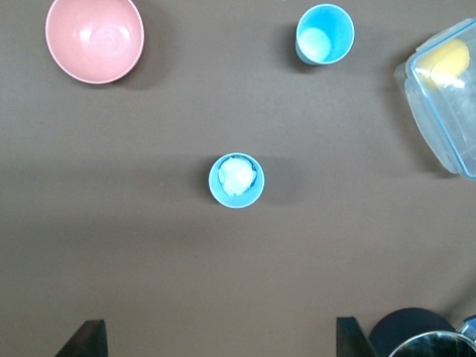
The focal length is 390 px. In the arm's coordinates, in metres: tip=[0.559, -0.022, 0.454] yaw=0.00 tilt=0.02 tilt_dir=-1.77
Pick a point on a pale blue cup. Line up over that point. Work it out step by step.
Pale blue cup: at (236, 181)
Spot straight below the gripper: (239, 180)
Gap right in the image: about -0.005 m
Gap up in the image: about 0.000 m
Image right, in the arm's axes = (cos(yaw), sin(yaw)) = (cos(0.00), sin(0.00)) = (1.000, 0.000)
Image up, in the arm's axes = (-sin(yaw), cos(yaw)) = (0.000, 1.000)
Move = gap right * image right + gap up * image up = -0.005 * (1.000, 0.000) + 0.000 * (0.000, 1.000) = (-0.005, 0.000) m
Goal = tip + move = (0.559, -0.022) + (-0.005, 0.000) = (0.554, -0.022) m
Distance to move = sqrt((-0.005)^2 + 0.000^2) = 0.005 m
Lined up already (within 0.02 m)? 0.005 < 0.02, so yes
